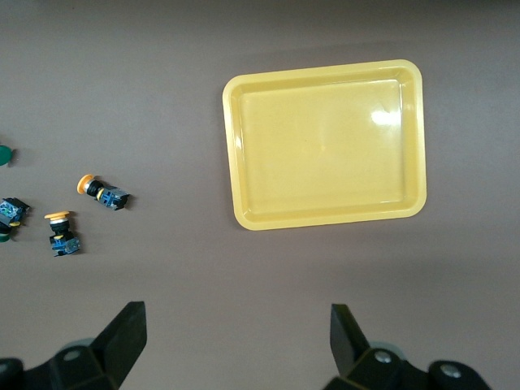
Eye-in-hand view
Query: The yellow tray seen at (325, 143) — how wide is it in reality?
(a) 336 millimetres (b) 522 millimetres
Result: a
